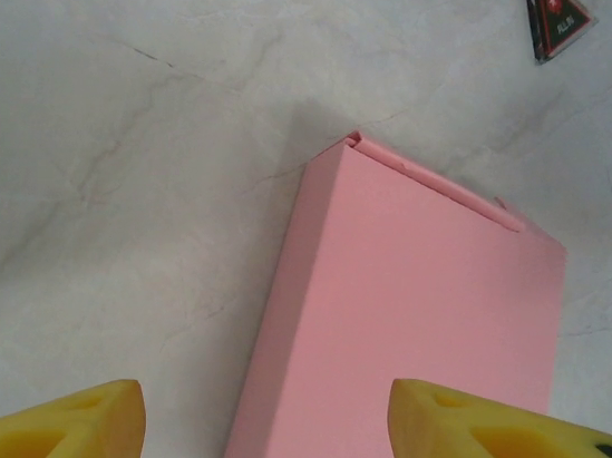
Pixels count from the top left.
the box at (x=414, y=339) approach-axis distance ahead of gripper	3 in
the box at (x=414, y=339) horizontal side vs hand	right
